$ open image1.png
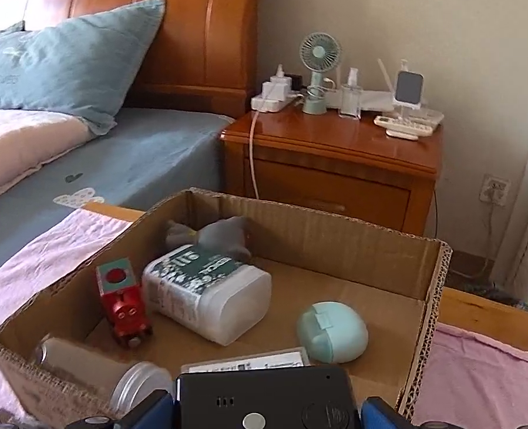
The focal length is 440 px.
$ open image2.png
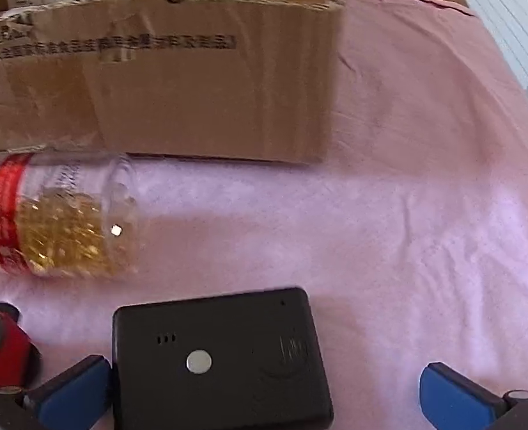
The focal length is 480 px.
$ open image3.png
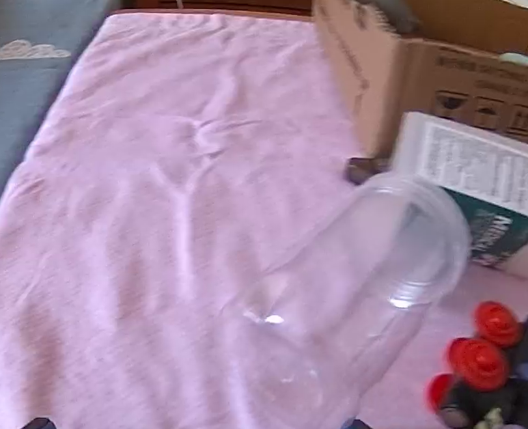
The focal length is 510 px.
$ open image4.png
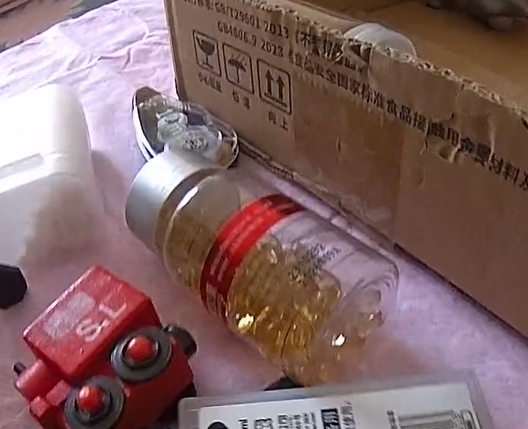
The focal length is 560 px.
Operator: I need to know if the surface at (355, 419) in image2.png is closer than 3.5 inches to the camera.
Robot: no
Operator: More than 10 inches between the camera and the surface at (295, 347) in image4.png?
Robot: no
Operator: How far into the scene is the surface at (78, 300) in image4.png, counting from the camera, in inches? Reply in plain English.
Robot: Around 6.8 inches.
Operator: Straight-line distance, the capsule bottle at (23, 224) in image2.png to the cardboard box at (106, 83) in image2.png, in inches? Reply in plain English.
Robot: About 2.7 inches apart.
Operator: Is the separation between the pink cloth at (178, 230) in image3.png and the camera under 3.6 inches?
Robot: no
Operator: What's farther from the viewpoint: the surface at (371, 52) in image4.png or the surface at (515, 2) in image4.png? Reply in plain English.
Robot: The surface at (515, 2) in image4.png is deeper.
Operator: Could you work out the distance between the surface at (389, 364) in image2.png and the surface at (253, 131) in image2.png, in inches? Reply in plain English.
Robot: Just about 4.1 inches.
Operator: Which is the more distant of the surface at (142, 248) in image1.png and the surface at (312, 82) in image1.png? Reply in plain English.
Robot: My answer is the surface at (312, 82) in image1.png.
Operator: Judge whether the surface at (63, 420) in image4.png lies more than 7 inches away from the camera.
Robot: no
